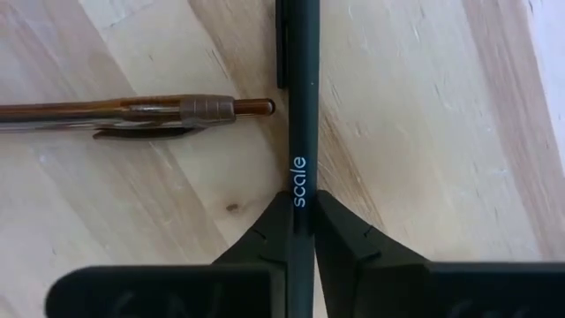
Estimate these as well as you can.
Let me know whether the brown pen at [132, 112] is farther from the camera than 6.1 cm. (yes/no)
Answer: yes
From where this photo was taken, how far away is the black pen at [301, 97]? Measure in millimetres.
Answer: 84
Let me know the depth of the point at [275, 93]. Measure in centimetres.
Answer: 8.8
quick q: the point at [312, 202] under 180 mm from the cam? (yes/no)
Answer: yes
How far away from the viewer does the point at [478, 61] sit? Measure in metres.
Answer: 0.090
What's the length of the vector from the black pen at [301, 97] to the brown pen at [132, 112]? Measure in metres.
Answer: 0.048
